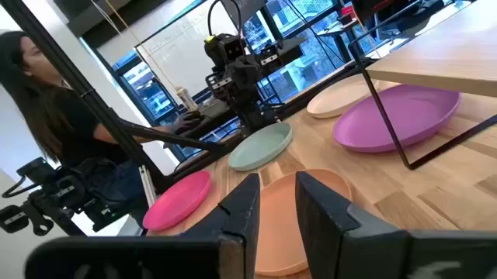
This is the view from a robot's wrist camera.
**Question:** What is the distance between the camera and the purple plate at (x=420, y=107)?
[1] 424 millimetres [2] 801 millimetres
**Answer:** [1] 424 millimetres

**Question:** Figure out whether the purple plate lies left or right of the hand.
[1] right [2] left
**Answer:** [1] right

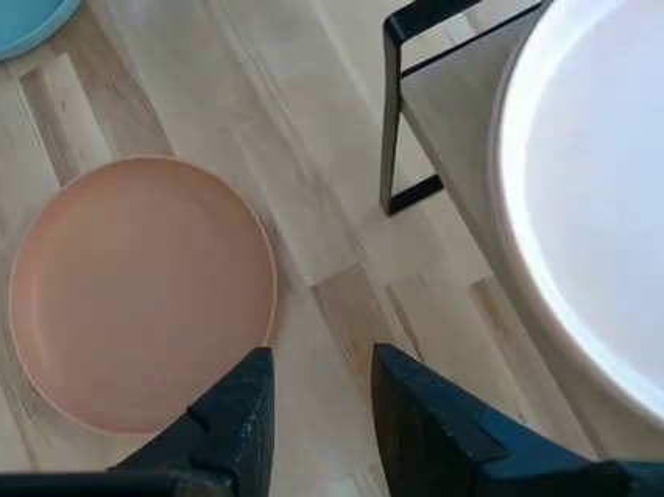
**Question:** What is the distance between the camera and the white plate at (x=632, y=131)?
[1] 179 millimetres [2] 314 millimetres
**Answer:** [1] 179 millimetres

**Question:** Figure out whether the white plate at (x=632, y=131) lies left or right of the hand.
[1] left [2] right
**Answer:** [2] right

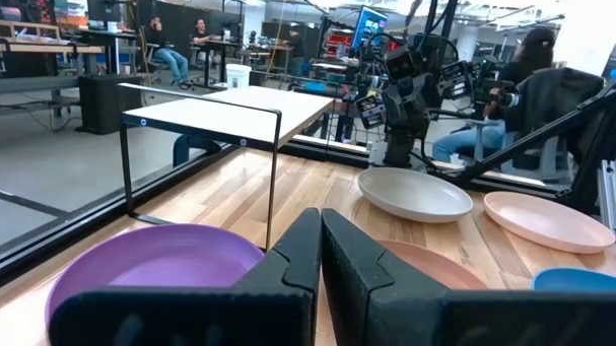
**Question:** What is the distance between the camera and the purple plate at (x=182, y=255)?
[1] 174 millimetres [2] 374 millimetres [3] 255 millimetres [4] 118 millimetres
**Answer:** [2] 374 millimetres

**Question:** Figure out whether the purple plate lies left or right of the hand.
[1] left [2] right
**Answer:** [1] left

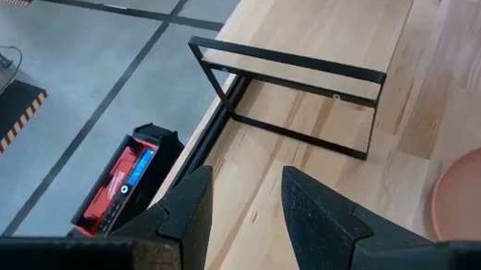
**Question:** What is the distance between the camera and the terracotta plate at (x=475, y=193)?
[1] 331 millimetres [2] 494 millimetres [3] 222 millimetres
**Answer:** [1] 331 millimetres

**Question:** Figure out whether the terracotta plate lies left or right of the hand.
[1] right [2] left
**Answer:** [1] right

